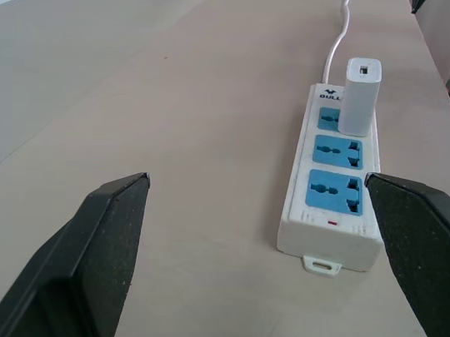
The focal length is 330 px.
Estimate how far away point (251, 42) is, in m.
0.468
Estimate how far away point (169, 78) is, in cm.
38.9
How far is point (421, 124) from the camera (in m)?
0.310
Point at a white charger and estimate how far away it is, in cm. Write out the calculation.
Pixel: (363, 71)
Endpoints: (354, 136), (366, 58)
Span in pixels = √((366 - 354)² + (136 - 58)²) = 79 px
True span ≈ 5.4 cm
Depth = focal length × true span / span in pixels = 330 × 5.4 / 79 = 22.6 cm
